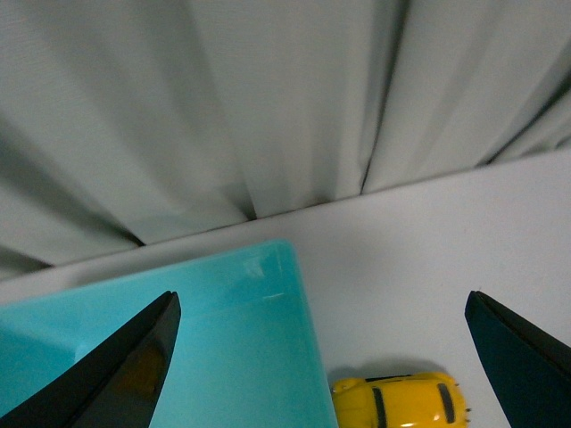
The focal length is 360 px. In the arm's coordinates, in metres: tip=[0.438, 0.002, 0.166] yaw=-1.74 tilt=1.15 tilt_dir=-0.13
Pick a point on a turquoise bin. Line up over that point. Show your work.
Turquoise bin: at (246, 369)
Where the gripper would land: (315, 392)
Offset right in the picture: about -0.061 m
Offset up in the picture: about 0.034 m
Picture right, in the arm's axes = (cos(yaw), sin(yaw)) = (cos(-1.74), sin(-1.74)) = (-0.168, -0.986)
Picture up, in the arm's axes = (-sin(yaw), cos(yaw)) = (0.986, -0.168)
Move = offset right * picture right + offset up * picture up = -0.061 * (-0.168, -0.986) + 0.034 * (0.986, -0.168) = (0.044, 0.054) m
Target = tip + move = (0.438, 0.002) + (0.044, 0.054) = (0.482, 0.056) m
Distance to move = sqrt(0.044^2 + 0.054^2) = 0.070 m
Lined up to begin with (within 0.02 m)? 0.070 >= 0.02, so no
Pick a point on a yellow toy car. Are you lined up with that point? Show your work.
Yellow toy car: at (421, 400)
Where the gripper would land: (315, 392)
Offset right in the picture: about 0.079 m
Offset up in the picture: about 0.003 m
Picture right, in the arm's axes = (cos(yaw), sin(yaw)) = (cos(-1.74), sin(-1.74)) = (-0.168, -0.986)
Picture up, in the arm's axes = (-sin(yaw), cos(yaw)) = (0.986, -0.168)
Move = offset right * picture right + offset up * picture up = 0.079 * (-0.168, -0.986) + 0.003 * (0.986, -0.168) = (-0.010, -0.078) m
Target = tip + move = (0.438, 0.002) + (-0.010, -0.078) = (0.428, -0.076) m
Distance to move = sqrt((-0.010)^2 + (-0.078)^2) = 0.079 m
Lined up (within 0.02 m)? 0.079 >= 0.02, so no
